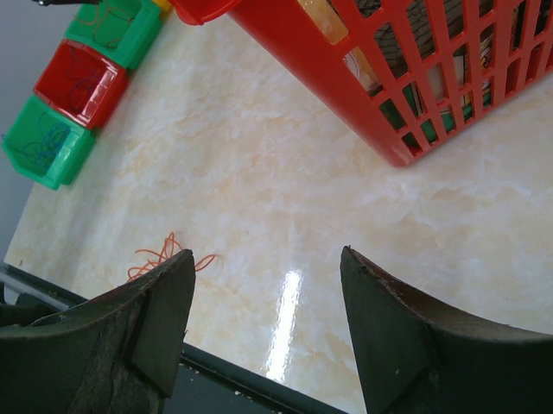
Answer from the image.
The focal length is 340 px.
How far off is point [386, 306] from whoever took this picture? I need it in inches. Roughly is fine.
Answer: 4
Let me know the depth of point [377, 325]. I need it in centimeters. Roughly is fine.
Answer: 10
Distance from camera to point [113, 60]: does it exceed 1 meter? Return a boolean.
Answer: False
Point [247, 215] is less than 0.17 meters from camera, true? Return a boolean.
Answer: False
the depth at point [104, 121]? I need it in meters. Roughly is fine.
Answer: 0.60
